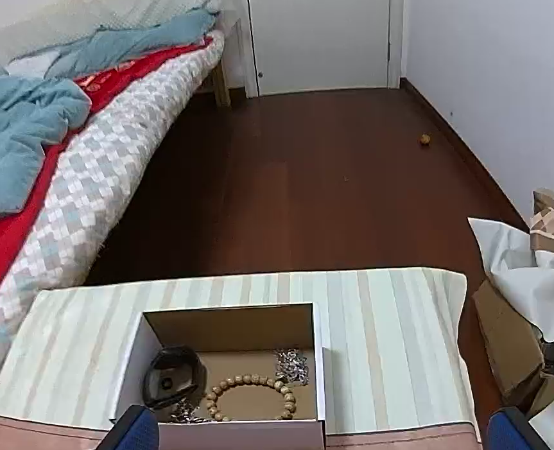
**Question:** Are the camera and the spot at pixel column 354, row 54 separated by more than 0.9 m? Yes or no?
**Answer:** Yes.

